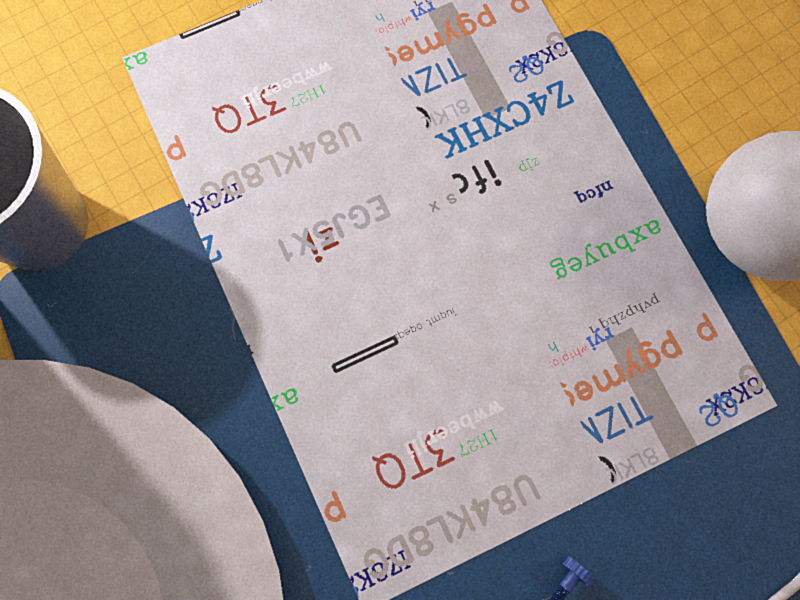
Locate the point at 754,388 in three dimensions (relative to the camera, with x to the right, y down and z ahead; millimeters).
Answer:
(164, 41, 389)

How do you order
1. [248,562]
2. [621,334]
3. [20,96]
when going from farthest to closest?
[20,96] → [621,334] → [248,562]

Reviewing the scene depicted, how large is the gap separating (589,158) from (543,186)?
28 millimetres

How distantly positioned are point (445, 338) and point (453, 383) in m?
0.02

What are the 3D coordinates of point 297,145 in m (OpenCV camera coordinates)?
(-0.051, -0.077, 0.419)

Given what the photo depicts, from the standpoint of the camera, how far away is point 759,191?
350 millimetres

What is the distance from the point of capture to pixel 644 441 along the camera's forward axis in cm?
38.3

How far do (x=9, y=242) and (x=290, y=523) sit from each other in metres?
0.17

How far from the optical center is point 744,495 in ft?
1.24

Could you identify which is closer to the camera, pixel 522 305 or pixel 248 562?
pixel 248 562

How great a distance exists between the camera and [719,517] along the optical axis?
37.5 centimetres

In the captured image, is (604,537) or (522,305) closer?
(604,537)

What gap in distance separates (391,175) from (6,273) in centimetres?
19.2

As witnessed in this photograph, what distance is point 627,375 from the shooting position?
0.39m

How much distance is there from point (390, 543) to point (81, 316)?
0.18m

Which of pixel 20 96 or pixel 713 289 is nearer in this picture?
pixel 713 289

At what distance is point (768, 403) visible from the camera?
38.7 centimetres

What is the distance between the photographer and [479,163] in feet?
1.36

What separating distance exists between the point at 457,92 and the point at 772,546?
0.853ft

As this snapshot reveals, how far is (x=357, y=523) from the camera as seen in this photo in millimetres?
375

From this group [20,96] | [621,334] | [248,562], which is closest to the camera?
[248,562]

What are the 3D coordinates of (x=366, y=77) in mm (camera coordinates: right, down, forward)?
(-17, -113, 427)

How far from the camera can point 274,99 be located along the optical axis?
1.393 ft
